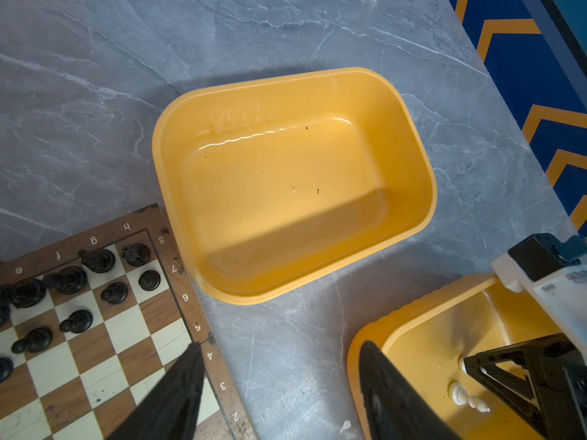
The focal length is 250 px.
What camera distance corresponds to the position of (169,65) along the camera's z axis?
0.847ft

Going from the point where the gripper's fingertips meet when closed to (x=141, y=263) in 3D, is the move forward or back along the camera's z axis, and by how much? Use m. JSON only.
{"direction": "forward", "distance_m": 0.104}

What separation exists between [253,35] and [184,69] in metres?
0.097

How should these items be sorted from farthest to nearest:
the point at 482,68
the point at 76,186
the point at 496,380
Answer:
the point at 482,68 > the point at 496,380 > the point at 76,186

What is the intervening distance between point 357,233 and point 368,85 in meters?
0.149

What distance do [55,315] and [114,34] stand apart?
25.8 centimetres

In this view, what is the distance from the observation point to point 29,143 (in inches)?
8.13

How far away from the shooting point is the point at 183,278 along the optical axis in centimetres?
21.1

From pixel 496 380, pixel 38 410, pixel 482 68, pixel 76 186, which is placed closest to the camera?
pixel 38 410

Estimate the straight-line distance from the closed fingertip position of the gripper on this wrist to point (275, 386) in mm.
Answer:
169

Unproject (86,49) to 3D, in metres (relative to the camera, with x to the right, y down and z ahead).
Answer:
(-0.207, -0.160, 0.235)

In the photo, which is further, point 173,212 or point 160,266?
point 160,266

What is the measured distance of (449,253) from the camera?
0.326 metres

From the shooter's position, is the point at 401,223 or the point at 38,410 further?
the point at 401,223

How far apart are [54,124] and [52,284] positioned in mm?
145

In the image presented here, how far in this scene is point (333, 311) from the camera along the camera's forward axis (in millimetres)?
264

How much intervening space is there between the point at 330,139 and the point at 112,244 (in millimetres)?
244

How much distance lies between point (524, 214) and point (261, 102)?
1.359 feet

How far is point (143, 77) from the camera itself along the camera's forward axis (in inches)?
9.74

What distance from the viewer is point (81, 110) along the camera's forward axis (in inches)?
8.81

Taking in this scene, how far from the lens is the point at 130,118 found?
23.6 cm

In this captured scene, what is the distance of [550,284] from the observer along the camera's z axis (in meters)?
0.203

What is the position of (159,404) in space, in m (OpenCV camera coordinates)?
(-0.035, 0.045, 0.064)

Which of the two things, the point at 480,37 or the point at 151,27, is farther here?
the point at 480,37

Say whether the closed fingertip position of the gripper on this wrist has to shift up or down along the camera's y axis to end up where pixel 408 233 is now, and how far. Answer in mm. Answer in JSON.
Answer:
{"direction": "up", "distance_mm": 38}

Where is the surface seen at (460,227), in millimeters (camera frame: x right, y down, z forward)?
(222, 10, 340)

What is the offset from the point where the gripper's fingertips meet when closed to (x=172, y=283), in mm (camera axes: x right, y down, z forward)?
(-99, 2, 113)
